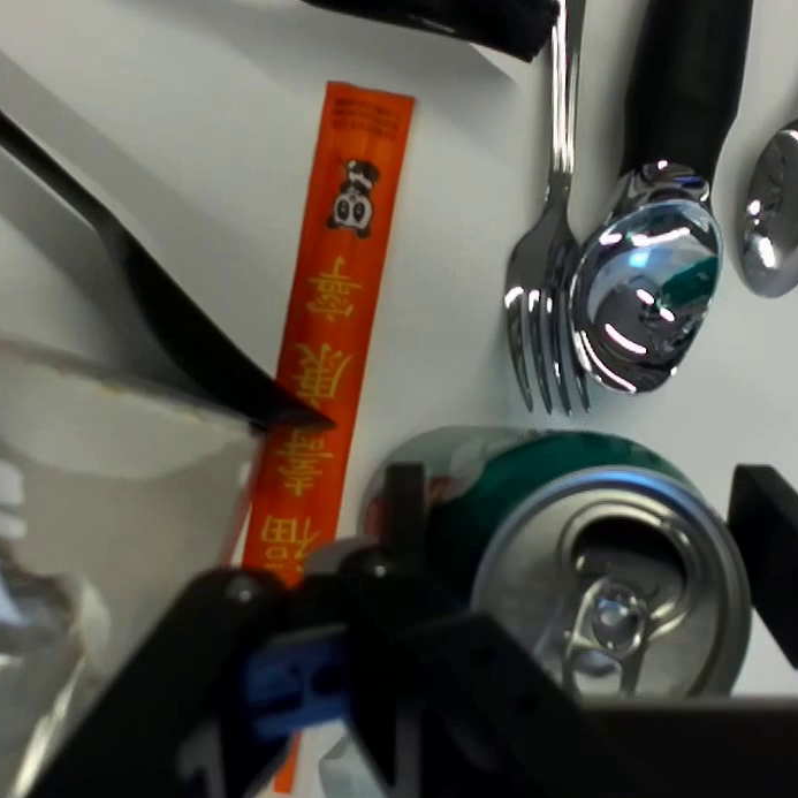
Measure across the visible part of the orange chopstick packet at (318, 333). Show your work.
True size ≈ 2.8 cm
Endpoints: (285, 327), (370, 343)
Apparent size = √((370 − 285)² + (343 − 327)²) = 86 px
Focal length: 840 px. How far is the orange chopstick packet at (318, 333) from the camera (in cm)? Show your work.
Distance = focal length × true size / apparent size = 840 × 2.8 / 86 = 27.3 cm
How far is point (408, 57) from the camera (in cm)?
27.6
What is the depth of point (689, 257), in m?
0.26
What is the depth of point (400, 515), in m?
0.14
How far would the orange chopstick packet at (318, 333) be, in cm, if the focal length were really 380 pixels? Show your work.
Distance = focal length × true size / apparent size = 380 × 2.8 / 86 = 12.4 cm
